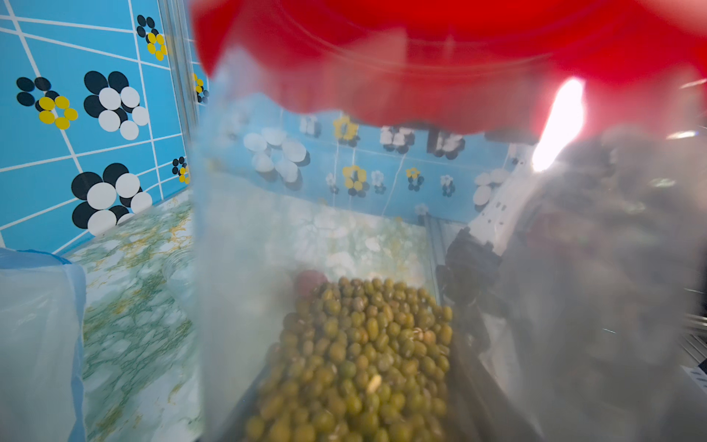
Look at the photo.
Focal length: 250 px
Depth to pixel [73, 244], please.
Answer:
Around 50.3 cm
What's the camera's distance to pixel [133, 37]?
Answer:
Around 54.4 cm
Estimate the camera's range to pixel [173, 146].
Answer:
Around 70.1 cm
